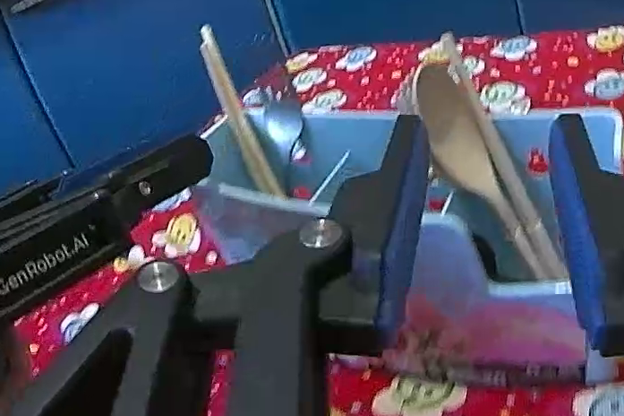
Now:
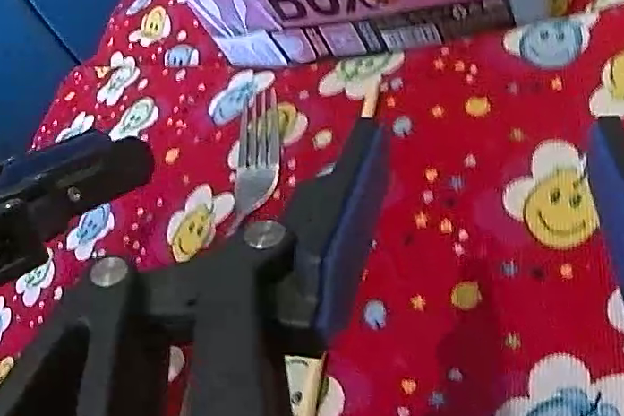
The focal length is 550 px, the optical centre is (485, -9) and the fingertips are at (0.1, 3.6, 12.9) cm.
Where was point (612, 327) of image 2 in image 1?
out of view
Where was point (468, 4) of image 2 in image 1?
[544, 366]
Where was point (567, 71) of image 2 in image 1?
out of view
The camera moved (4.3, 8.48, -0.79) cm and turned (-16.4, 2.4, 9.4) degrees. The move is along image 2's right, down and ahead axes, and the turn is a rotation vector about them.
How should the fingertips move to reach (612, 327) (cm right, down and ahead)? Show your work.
In image 1: out of view, so can't triangulate
Estimated depth ≈ 12.4 cm
Right of the camera ≈ 3.4 cm
Down from the camera ≈ 8.9 cm
From the fingertips = (right, down, depth) - fingertips = (3.4, 8.9, 12.4) - (0.1, 3.6, 12.9) = (3.3, 5.3, -0.5) cm
Is that point where the fingertips would close? no
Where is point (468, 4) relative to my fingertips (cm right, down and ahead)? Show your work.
In image 1: (544, 366)
Lens distortion: too large to triangulate
Estimated depth ≈ 23.3 cm
Right of the camera = (x - centre x) · depth / focal length = (468 - 485) · 23.3 / 550 = -0.7 cm
Down from the camera = (y - centre y) · depth / focal length = (4 - (-9)) · 23.3 / 550 = 0.6 cm
From the fingertips = (right, down, depth) - fingertips = (-0.7, 0.6, 23.3) - (0.1, 3.6, 12.9) = (-0.8, -3.0, 10.4) cm
Is that point where the fingertips would close? no
